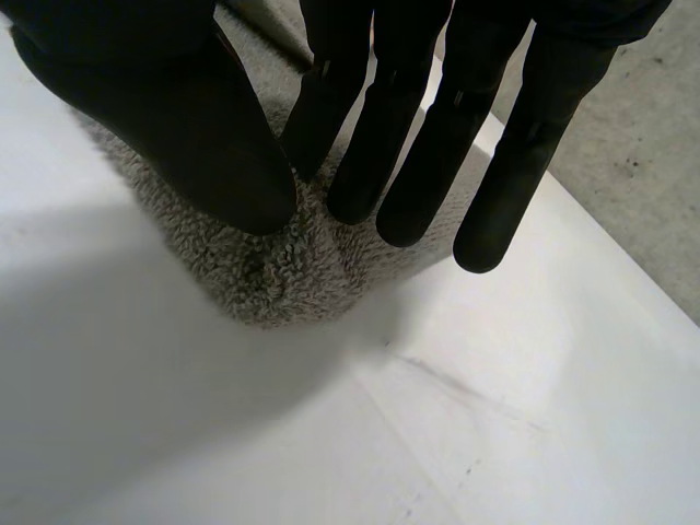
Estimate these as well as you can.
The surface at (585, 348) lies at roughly 9.9 inches from the camera.
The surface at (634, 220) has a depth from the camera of 21.4 inches.
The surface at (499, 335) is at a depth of 8.0 inches.
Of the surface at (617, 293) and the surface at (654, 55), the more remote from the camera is the surface at (654, 55).
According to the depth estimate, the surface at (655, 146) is 20.3 inches from the camera.
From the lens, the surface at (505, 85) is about 23.6 inches away.
